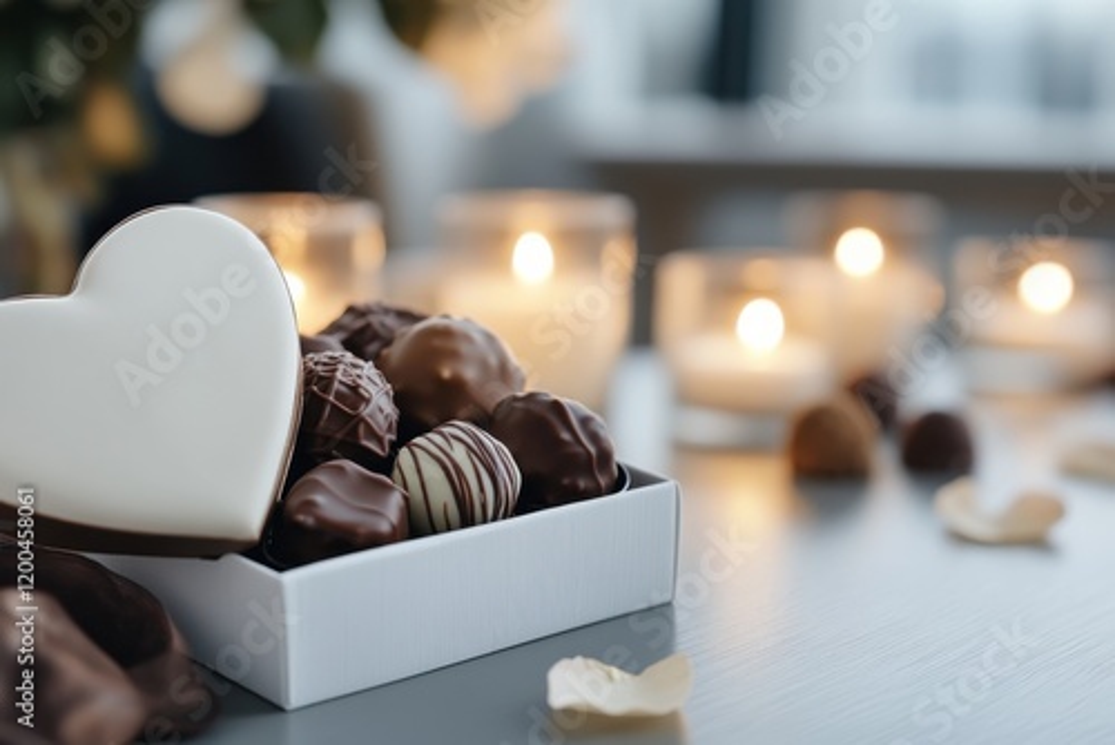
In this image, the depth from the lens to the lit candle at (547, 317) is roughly 77.3 cm.
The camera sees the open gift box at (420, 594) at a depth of 50.3 cm.
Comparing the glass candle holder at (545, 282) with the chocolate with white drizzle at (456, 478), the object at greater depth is the glass candle holder.
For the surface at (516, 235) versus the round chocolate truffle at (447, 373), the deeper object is the surface at (516, 235).
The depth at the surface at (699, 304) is 75.4 cm.
